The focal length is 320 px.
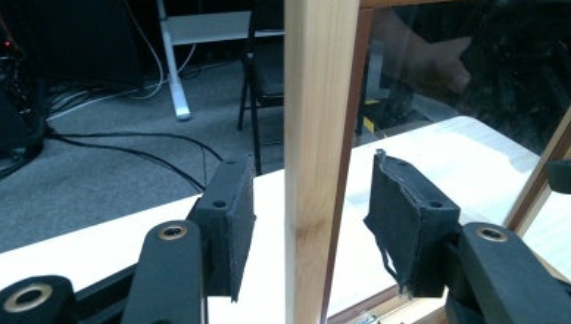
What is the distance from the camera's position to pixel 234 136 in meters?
1.582

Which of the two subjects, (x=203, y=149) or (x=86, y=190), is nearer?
(x=86, y=190)

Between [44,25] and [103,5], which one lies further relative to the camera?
[44,25]

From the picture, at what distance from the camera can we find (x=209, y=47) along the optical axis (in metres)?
2.235

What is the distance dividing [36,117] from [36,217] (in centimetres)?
52.4

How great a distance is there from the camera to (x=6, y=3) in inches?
57.18

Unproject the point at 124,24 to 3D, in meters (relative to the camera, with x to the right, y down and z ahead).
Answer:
(-0.709, -0.607, 1.407)

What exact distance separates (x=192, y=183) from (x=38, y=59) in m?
1.128

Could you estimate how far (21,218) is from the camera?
3.711ft

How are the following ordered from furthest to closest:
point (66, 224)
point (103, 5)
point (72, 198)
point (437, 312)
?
point (103, 5) > point (72, 198) > point (66, 224) > point (437, 312)

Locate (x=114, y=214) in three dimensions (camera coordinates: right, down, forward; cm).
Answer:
(-63.1, 19.2, 117.1)

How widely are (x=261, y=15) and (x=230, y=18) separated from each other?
1.032 meters

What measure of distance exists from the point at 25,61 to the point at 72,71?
0.649ft

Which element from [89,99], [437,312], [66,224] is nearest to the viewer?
[437,312]

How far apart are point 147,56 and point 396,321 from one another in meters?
1.998

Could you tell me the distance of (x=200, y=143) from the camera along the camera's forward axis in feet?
5.001

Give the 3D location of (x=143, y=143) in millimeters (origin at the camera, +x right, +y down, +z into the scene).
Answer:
(-666, -87, 1500)

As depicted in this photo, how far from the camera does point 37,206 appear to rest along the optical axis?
3.861ft

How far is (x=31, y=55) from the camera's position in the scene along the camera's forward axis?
1.611m

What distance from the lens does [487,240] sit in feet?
0.216

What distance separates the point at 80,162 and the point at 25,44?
72.1 cm

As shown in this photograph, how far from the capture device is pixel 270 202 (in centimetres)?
40.3

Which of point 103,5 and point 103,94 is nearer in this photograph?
point 103,5
